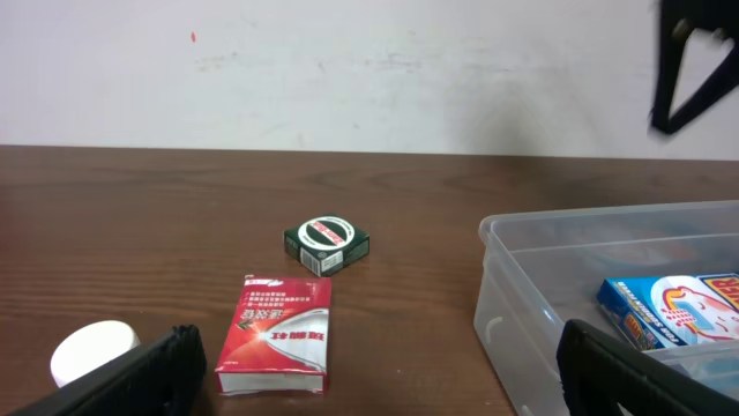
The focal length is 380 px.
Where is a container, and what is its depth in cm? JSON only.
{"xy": [555, 250], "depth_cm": 31.0}
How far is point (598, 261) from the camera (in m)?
0.327
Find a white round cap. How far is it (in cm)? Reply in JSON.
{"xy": [106, 339], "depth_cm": 16.5}
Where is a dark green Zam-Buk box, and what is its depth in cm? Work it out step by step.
Pixel: (327, 243)
Edges: (295, 258), (360, 229)
Span in the image = √((360 − 295)² + (258 − 229)²) = 71 px
Physical span ≈ 7.0 cm
Depth = focal length × physical span ÷ span in the image = 380 × 7.0 ÷ 71 = 37.5 cm
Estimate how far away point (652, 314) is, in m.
0.294
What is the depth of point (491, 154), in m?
0.635
